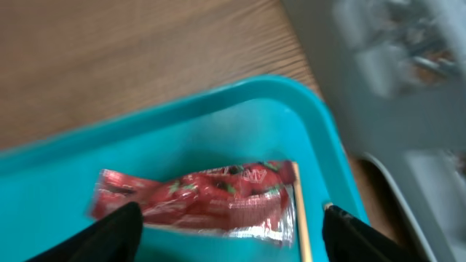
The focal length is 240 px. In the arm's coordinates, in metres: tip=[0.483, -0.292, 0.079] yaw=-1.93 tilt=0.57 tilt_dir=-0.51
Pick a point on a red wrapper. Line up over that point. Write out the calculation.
Red wrapper: pixel (230, 201)
Going straight down, the gripper lands at: (224, 194)
Offset right in the image ~ 0.004 m
Offset up in the image ~ -0.004 m
Image right, in the arm's axes = (cos(yaw), sin(yaw)) = (cos(-1.93), sin(-1.93)) = (-0.352, -0.936)
Image up, in the arm's axes = (-sin(yaw), cos(yaw)) = (0.936, -0.352)
Move = offset right * image right + offset up * image up = 0.004 * (-0.352, -0.936) + (-0.004) * (0.936, -0.352) = (-0.005, -0.002) m
Goal = tip + move = (0.483, -0.292) + (-0.005, -0.002) = (0.478, -0.294) m
Length of the move = sqrt((-0.005)**2 + (-0.002)**2) = 0.005 m
Lined up to begin with (within 0.02 m)? 0.005 < 0.02, so yes
